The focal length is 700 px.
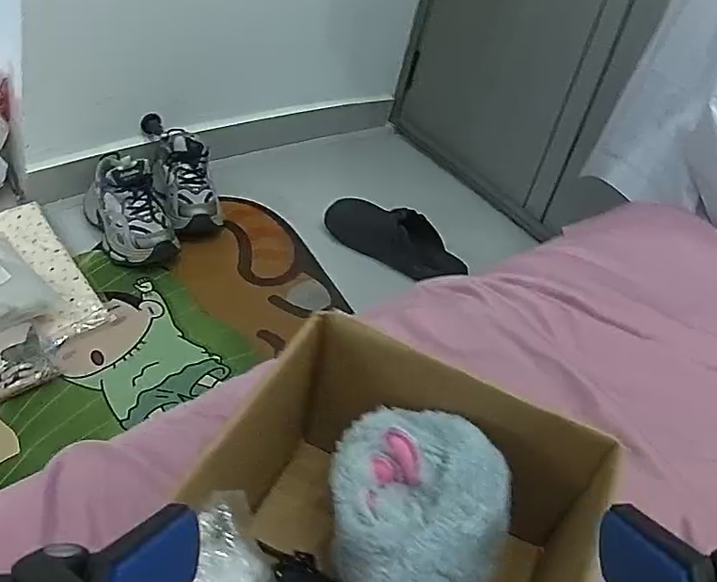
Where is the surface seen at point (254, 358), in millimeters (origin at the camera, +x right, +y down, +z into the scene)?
(-151, 97, 1007)

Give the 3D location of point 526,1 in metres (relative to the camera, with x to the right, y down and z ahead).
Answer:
(0.331, -0.593, 1.307)

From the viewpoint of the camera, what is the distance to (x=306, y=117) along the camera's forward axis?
151.5 cm

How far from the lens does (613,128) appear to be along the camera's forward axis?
0.80 metres

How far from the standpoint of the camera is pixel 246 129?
1432 millimetres

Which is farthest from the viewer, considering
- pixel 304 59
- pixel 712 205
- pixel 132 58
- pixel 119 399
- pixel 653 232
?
pixel 304 59

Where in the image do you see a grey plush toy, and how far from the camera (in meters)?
(416, 518), 0.267 meters

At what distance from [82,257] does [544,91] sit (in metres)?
0.93

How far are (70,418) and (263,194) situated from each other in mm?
642

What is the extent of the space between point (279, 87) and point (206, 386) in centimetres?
74.1

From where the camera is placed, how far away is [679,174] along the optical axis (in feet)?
2.41

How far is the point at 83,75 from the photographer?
1125mm

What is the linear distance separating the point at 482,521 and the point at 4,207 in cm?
115.1

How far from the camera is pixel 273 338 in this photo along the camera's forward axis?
1049mm

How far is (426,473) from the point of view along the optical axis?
28.1 centimetres

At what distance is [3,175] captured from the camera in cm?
113.8

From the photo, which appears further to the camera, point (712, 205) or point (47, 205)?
point (47, 205)

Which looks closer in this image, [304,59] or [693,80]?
[693,80]
